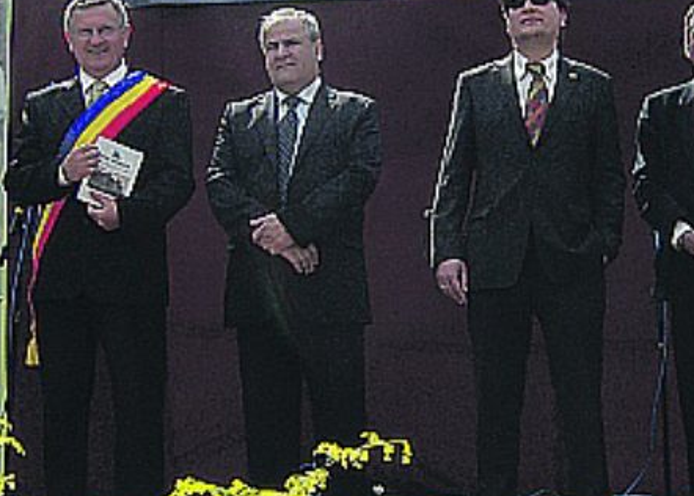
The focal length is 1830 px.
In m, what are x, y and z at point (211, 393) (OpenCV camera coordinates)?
(-0.48, 0.52, 6.58)

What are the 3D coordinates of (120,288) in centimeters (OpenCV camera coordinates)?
(-67, 12, 544)

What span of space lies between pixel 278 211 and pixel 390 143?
112 centimetres

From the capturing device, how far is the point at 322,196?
5.33 m

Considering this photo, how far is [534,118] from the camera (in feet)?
17.1

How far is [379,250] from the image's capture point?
6.49 m

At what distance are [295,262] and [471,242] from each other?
0.52 m

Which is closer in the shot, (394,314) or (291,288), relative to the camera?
(291,288)

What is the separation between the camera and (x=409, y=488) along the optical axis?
647cm

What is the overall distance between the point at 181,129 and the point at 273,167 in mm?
319

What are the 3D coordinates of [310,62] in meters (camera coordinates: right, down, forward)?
(-0.11, -0.56, 5.49)

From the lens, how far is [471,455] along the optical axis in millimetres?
6400

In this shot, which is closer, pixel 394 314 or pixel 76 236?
pixel 76 236

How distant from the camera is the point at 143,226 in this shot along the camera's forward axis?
5.43 meters

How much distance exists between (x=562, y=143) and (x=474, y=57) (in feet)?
4.20

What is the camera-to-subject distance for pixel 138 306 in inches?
215

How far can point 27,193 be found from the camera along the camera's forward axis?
5.51 meters

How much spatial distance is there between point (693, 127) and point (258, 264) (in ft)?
4.39

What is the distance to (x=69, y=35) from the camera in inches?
221

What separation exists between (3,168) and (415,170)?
1.45 metres

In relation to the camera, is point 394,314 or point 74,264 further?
point 394,314
